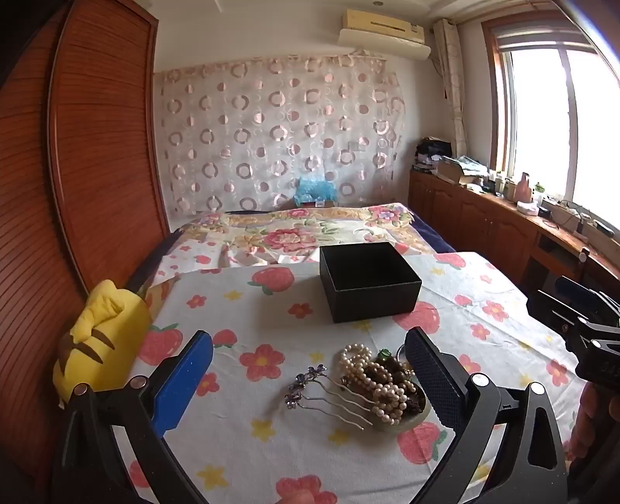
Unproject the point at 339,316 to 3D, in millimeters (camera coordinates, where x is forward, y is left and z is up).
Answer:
(318, -40, -72)

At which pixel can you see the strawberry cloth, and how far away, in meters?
(271, 438), 0.184 meters

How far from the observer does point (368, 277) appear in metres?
0.407

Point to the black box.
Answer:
[368,281]

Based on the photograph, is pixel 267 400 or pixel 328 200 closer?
pixel 267 400

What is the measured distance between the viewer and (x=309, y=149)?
1.989 metres

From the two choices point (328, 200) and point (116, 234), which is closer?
point (116, 234)

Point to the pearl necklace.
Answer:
(374,382)

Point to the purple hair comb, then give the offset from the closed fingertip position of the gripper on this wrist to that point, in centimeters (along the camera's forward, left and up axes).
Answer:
[324,394], offset (10.0, -1.6, -10.6)

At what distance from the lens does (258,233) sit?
1305mm

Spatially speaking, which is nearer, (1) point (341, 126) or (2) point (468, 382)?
(2) point (468, 382)

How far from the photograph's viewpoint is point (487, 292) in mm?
358

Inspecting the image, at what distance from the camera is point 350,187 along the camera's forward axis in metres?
2.173

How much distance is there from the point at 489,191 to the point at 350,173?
1.267 meters

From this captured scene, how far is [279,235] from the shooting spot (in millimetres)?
1281

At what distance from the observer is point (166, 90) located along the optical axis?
57.17 inches

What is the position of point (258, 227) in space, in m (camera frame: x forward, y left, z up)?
(1.365, 0.301, 0.213)

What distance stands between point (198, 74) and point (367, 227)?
6.557 feet

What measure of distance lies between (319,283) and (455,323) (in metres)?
0.236

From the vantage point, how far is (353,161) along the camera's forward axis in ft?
6.745

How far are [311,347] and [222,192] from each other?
2088mm
